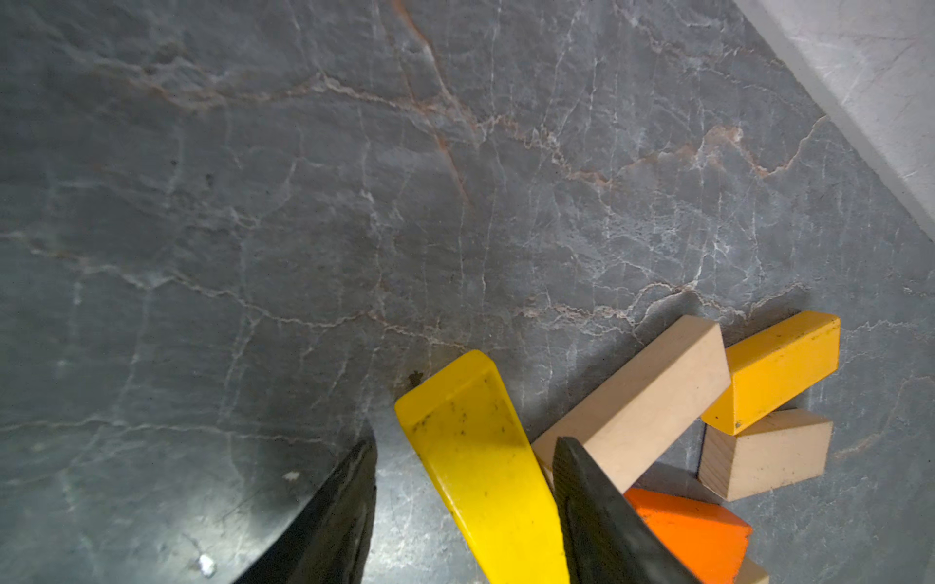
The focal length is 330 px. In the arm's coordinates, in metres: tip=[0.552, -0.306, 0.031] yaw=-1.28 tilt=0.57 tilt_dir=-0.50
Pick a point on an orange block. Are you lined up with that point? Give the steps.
Orange block: at (706, 536)
Where the gripper would land: (466, 463)
Offset right in the image: about 0.116 m
Offset up in the image: about -0.060 m
Image right, in the arm's axes = (cos(yaw), sin(yaw)) = (cos(-1.28), sin(-1.28)) = (0.287, -0.958)
Image up, in the arm's axes = (-sin(yaw), cos(yaw)) = (0.958, 0.287)
Move = offset right * image right + offset up * image up = 0.116 * (0.287, -0.958) + (-0.060) * (0.958, 0.287) = (-0.024, -0.128) m
New position = tip + move = (0.552, -0.306) + (-0.024, -0.128) = (0.528, -0.434) m
Length of the move = sqrt((-0.024)^2 + (-0.128)^2) = 0.130 m
Lined up (within 0.02 m)? 0.130 >= 0.02, so no
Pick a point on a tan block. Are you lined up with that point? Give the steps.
Tan block: at (638, 412)
Where the gripper would land: (466, 463)
Offset right in the image: about 0.066 m
Offset up in the image: about 0.004 m
Image right, in the arm's axes = (cos(yaw), sin(yaw)) = (cos(-1.28), sin(-1.28)) = (0.287, -0.958)
Image up, in the arm's axes = (-sin(yaw), cos(yaw)) = (0.958, 0.287)
Move = offset right * image right + offset up * image up = 0.066 * (0.287, -0.958) + 0.004 * (0.958, 0.287) = (0.023, -0.062) m
New position = tip + move = (0.552, -0.306) + (0.023, -0.062) = (0.575, -0.368) m
Length of the move = sqrt(0.023^2 + (-0.062)^2) = 0.066 m
Lined up (within 0.02 m)? 0.066 >= 0.02, so no
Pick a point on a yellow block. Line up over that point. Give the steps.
Yellow block: at (787, 357)
Where the gripper would land: (466, 463)
Offset right in the image: about 0.161 m
Offset up in the image: about 0.011 m
Image right, in the arm's axes = (cos(yaw), sin(yaw)) = (cos(-1.28), sin(-1.28)) = (0.287, -0.958)
Image up, in the arm's axes = (-sin(yaw), cos(yaw)) = (0.958, 0.287)
Move = offset right * image right + offset up * image up = 0.161 * (0.287, -0.958) + 0.011 * (0.958, 0.287) = (0.057, -0.151) m
New position = tip + move = (0.552, -0.306) + (0.057, -0.151) = (0.609, -0.457) m
Length of the move = sqrt(0.057^2 + (-0.151)^2) = 0.161 m
Already lined up (within 0.02 m)? 0.161 >= 0.02, so no
